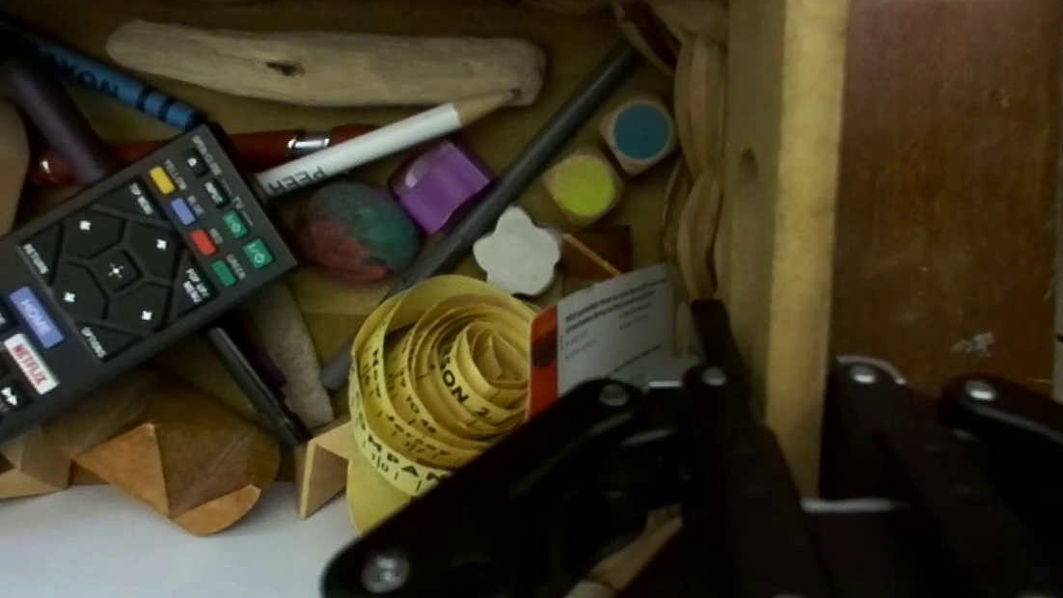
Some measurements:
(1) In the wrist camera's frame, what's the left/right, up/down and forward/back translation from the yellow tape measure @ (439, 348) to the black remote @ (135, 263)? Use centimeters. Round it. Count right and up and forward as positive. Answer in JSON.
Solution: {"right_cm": -8, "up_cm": 2, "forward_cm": -1}
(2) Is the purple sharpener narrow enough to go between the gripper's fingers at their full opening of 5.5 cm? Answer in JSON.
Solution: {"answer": true}
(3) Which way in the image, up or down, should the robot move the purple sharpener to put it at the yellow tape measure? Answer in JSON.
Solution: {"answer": "down"}
